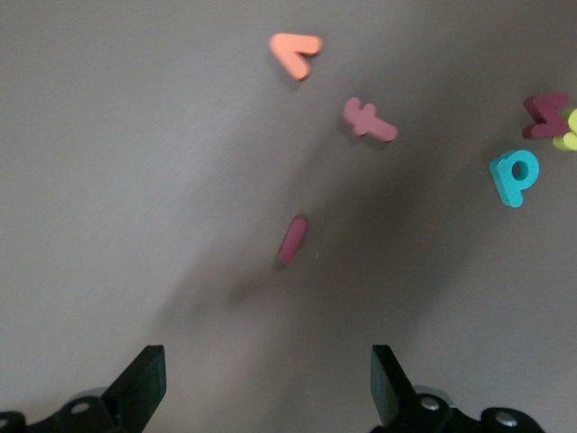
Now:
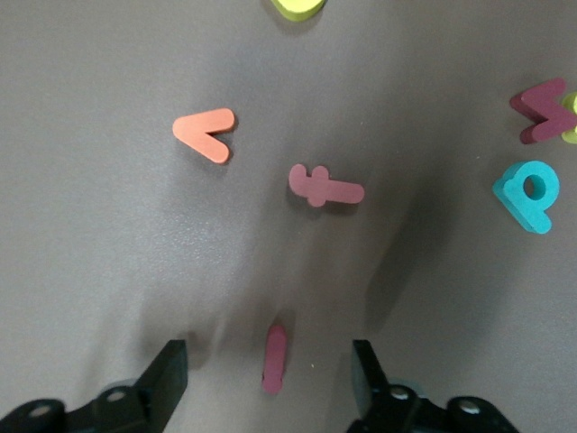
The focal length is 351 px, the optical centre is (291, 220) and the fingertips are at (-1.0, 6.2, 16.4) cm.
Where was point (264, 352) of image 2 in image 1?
[286, 230]
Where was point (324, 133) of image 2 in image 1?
[379, 80]
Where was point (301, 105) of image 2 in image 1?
[369, 52]
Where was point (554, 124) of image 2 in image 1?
[549, 128]
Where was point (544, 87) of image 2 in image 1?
[552, 98]
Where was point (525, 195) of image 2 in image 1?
[511, 174]
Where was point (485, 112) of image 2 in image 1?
[503, 103]
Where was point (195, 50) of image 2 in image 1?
out of view
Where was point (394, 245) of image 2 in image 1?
[404, 183]
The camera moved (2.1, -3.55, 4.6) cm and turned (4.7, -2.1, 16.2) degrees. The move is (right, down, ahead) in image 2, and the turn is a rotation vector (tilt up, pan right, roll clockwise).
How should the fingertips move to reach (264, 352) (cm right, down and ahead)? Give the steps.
Match in image 1: (286, 230)
Lens distortion: small
With the camera's turn undone = (286, 230) rotated by (-4.7, 2.1, -16.2) degrees = (306, 258)
Shift in y = 258 - 352 = -94 px
Pixels from centre = 258 - 220 = 38 px
Depth = (focal length · move down - pixels from centre · move ahead) / shift = (351 · (-3.55) - 38 · 4.6) / (-94) = (-1246.05 - 174.8) / (-94) = -1420.85 / (-94) = 15.1 cm
Right of the camera = (x - centre x) · depth / focal length = (264 - 291) · 15.1 / 351 = -1.2 cm
Down from the camera = (y - centre y) · depth / focal length = (352 - 220) · 15.1 / 351 = 5.7 cm
From the fingertips = (right, down, depth) - fingertips = (-1.2, 5.7, 15.1) - (-1.0, 6.2, 16.4) = (-0.2, -0.5, -1.3) cm
Would closing now pinch that exact spot? yes
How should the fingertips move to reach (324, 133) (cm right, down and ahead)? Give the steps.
Match in image 1: (379, 80)
Lens distortion: small
With the camera's turn undone = (379, 80) rotated by (-4.7, 2.1, -16.2) degrees = (352, 91)
Shift in y = 91 - 133 = -42 px
Pixels from centre = 91 - 220 = -129 px
Depth = (focal length · move down - pixels from centre · move ahead) / shift = (351 · (-3.55) - (-129) · 4.6) / (-42) = (-1246.05 - (-593.4)) / (-42) = -652.65 / (-42) = 15.5 cm
Right of the camera = (x - centre x) · depth / focal length = (324 - 291) · 15.5 / 351 = 1.5 cm
Down from the camera = (y - centre y) · depth / focal length = (133 - 220) · 15.5 / 351 = -3.8 cm
From the fingertips = (right, down, depth) - fingertips = (1.5, -3.8, 15.5) - (-1.0, 6.2, 16.4) = (2.5, -10.0, -0.9) cm
Would closing now pinch that exact spot? no
